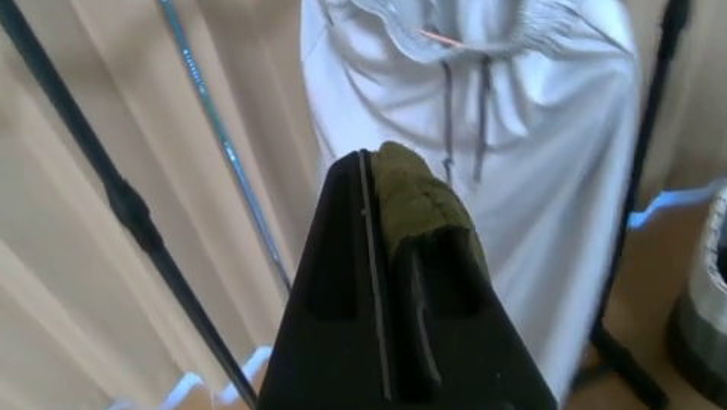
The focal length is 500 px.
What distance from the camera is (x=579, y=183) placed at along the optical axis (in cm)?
47.6

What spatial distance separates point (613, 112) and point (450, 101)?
0.161m

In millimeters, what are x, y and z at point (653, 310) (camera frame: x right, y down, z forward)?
(678, 246, 1206)

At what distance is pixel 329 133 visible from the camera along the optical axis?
1.755 ft

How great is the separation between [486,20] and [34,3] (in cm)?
50.6

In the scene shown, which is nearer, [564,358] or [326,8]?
[326,8]

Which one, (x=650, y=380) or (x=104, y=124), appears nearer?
(x=104, y=124)

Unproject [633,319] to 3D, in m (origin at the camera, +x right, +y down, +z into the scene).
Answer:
(0.627, 0.266, 1.197)

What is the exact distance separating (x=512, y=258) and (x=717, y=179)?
1.025 metres

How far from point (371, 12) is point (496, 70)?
0.126 m

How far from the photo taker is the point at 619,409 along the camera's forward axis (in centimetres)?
108.0

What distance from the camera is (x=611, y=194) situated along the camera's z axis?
0.462 metres

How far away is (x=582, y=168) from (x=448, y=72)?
154 millimetres

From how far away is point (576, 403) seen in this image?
1.101m

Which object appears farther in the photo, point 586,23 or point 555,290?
point 555,290

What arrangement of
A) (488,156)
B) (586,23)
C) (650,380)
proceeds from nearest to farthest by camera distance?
1. (586,23)
2. (488,156)
3. (650,380)

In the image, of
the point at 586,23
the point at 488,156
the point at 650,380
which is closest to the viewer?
the point at 586,23

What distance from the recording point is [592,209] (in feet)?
1.575

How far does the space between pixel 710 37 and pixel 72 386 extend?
143.1 centimetres

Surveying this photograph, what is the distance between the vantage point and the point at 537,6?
37.7 cm

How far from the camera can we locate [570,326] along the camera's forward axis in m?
0.598

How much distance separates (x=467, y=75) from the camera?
1.580ft

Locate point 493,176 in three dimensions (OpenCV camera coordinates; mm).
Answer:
(137, -32, 539)
